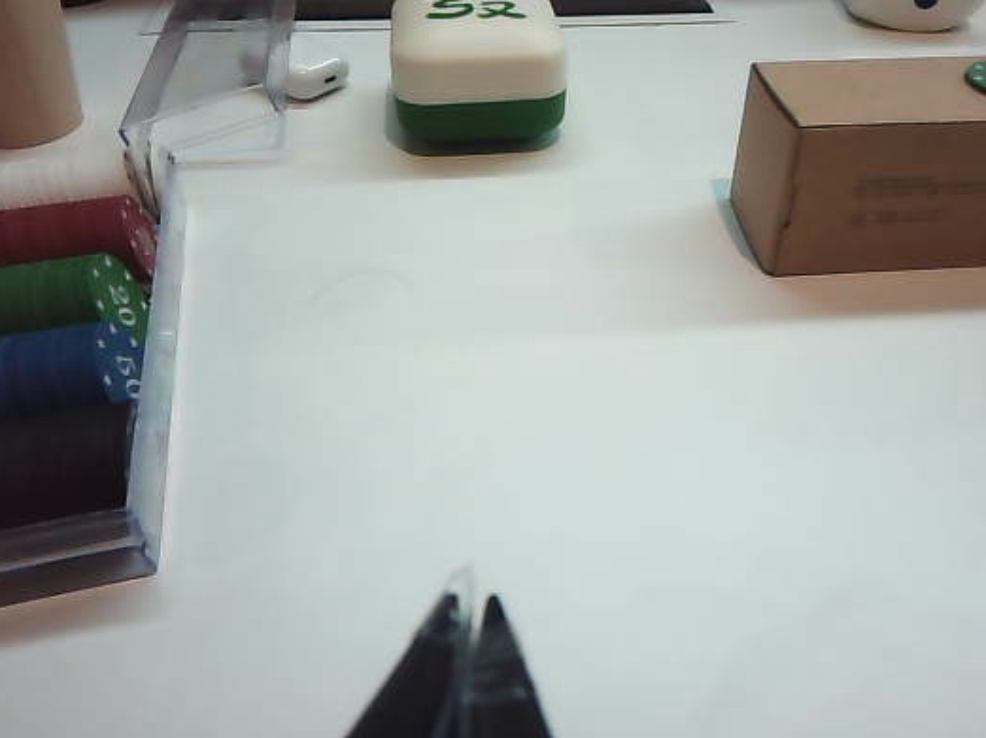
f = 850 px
Please report the left/right offset of the paper cup from the gripper. Round it. -> 25 centimeters left
Which side of the fingers is the earbud on, and how far over? Round it. -> 12 centimeters left
Work out how far the gripper fingertips are from the white-and-green case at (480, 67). Round it. -> 34 centimeters
Looking at this photo, what's the depth of the earbud? Round it. -> 48 centimeters
